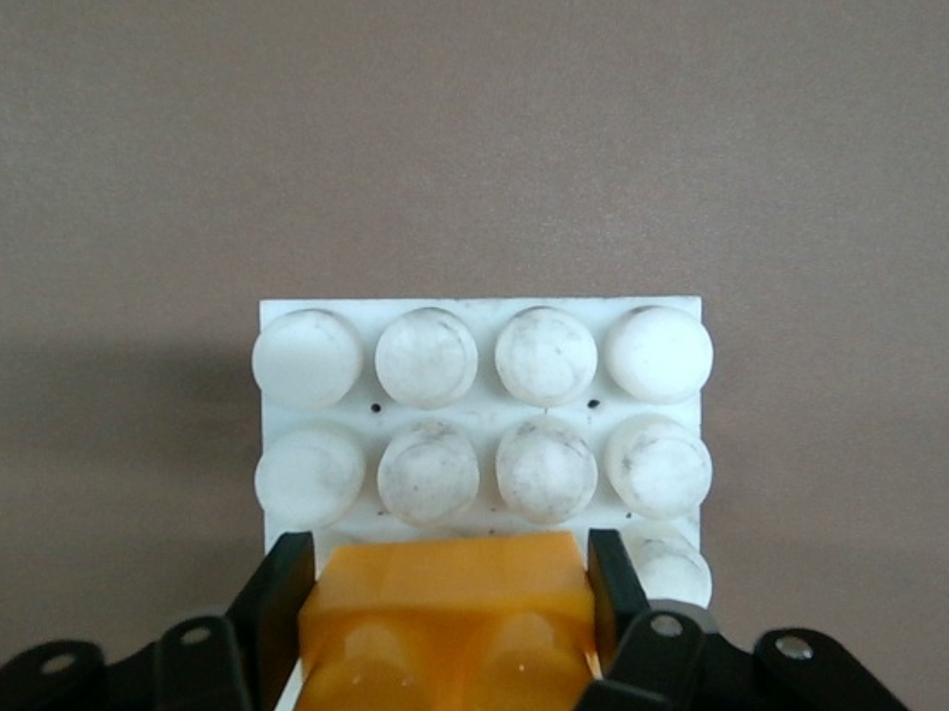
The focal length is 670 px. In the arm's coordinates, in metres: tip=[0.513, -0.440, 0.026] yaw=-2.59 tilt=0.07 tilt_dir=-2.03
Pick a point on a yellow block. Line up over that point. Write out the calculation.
Yellow block: at (446, 619)
Spot straight below the gripper: (451, 559)
Gap right in the image ≈ -0.001 m
Gap up in the image ≈ -0.002 m
Image right, in the arm's axes = (cos(yaw), sin(yaw)) = (cos(-2.59), sin(-2.59)) = (-0.852, -0.524)
Image up, in the arm's axes = (-sin(yaw), cos(yaw)) = (0.524, -0.852)
Move = gap right × image right + gap up × image up = -0.001 × (-0.852, -0.524) + (-0.002) × (0.524, -0.852) = (0.000, 0.002) m
New position = tip + move = (0.513, -0.440) + (0.000, 0.002) = (0.513, -0.438) m
Length of the move = √(0.000² + 0.002²) = 0.002 m
Lined up already (within 0.02 m)? 0.002 < 0.02, so yes
